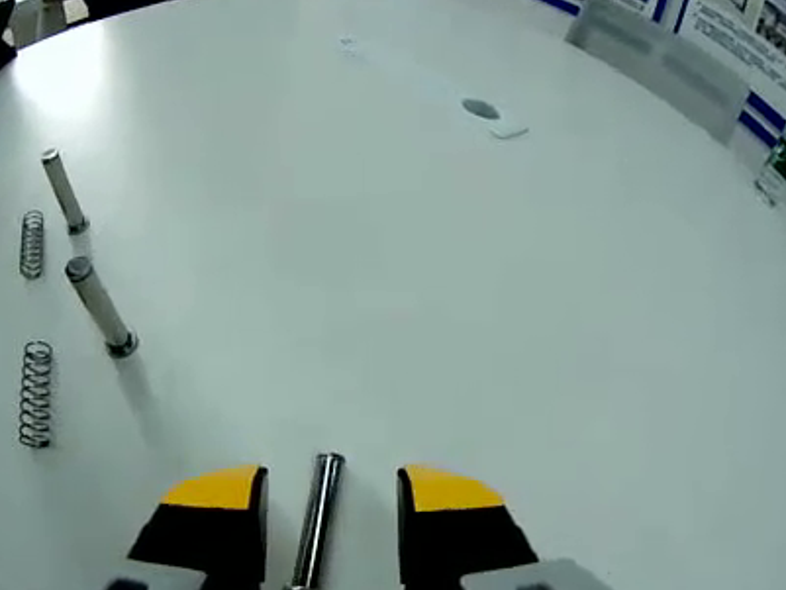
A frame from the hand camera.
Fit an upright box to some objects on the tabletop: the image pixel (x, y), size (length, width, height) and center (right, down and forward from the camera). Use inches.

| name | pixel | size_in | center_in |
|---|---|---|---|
| metal pin | [120, 340] | [0.5, 0.4, 2.3] | [-4.7, 0.4, 5.6] |

